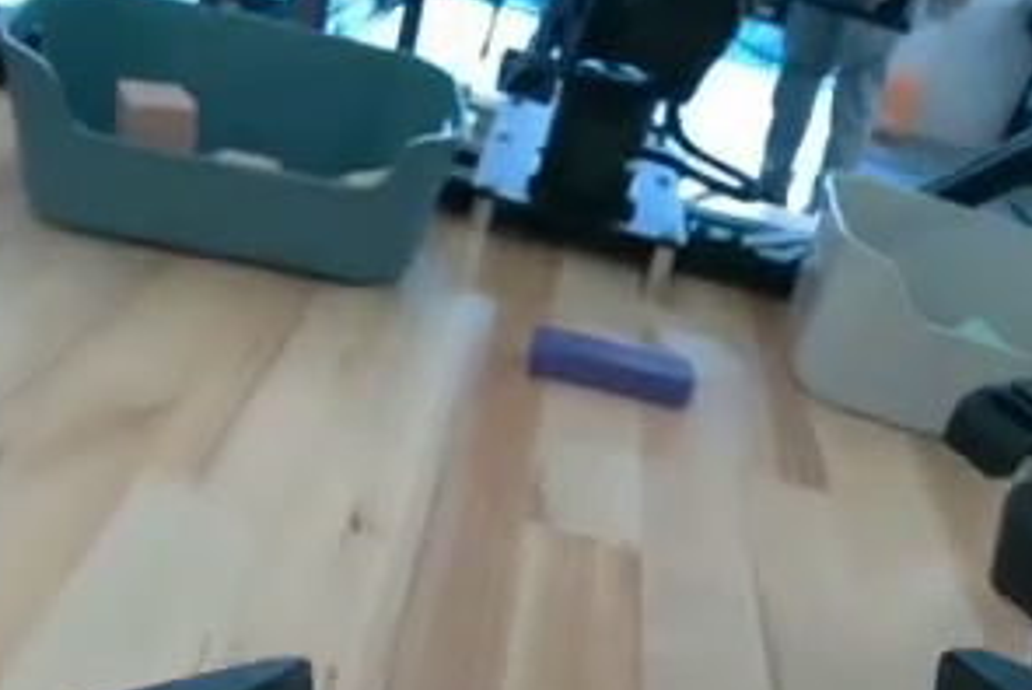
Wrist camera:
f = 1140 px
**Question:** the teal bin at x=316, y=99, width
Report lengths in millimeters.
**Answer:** approx. 185 mm

